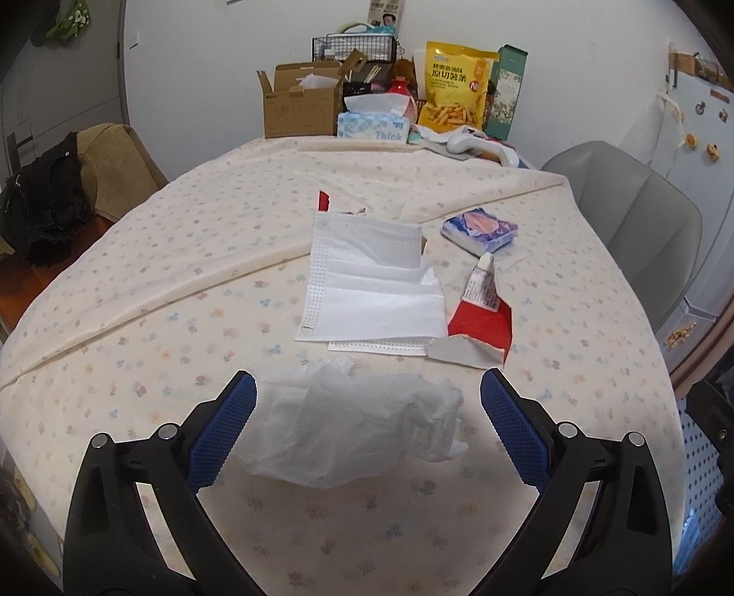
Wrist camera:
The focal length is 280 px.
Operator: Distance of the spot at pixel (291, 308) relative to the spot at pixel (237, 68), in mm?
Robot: 1198 millimeters.
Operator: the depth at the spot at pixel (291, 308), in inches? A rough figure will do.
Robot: 8 inches.
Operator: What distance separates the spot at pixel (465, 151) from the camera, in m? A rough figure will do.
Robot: 0.52 meters.
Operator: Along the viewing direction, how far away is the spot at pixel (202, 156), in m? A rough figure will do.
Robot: 1.09 meters.
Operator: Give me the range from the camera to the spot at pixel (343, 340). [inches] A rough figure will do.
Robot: 7 inches.
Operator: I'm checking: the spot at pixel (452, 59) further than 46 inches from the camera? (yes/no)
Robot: No.
